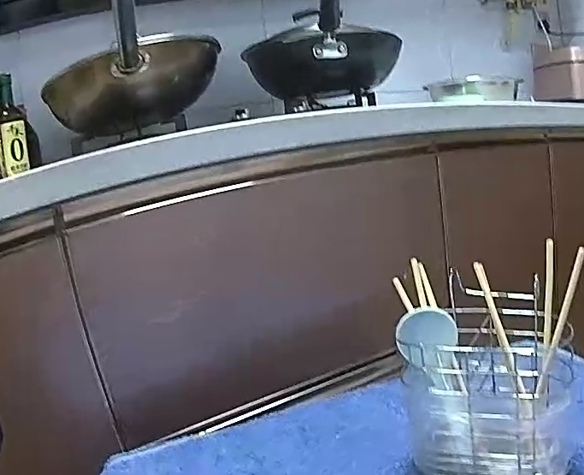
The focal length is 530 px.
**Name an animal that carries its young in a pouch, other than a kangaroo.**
A koala carries its young in a pouch.

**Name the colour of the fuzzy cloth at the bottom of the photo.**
Blue

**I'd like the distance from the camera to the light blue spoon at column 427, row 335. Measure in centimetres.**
39.8 cm

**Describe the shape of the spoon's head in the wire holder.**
It is rounded, like a shallow oval bowl.

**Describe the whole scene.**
This is a kitchen with two woks on a stove, set along a pale counter above brown cabinets. In the foreground, a wire holder with chopsticks and a spoon stands on a soft cloth. A bottle with a yellow label is at the left edge.

